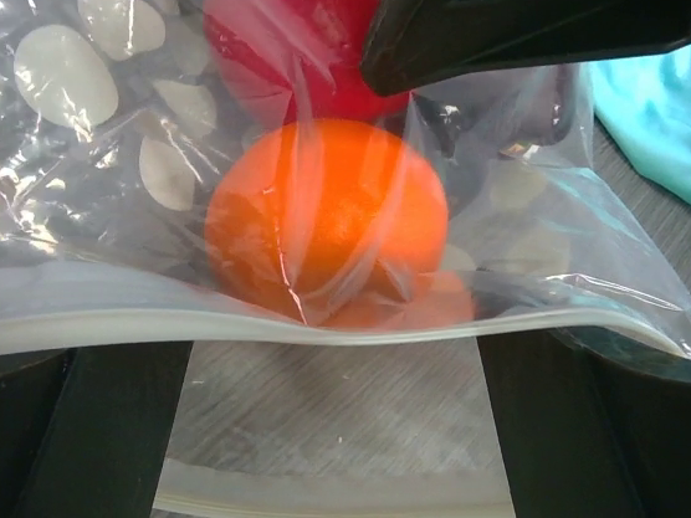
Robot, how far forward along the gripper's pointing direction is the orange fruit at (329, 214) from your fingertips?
About 0.5 cm.
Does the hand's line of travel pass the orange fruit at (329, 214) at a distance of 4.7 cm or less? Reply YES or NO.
YES.
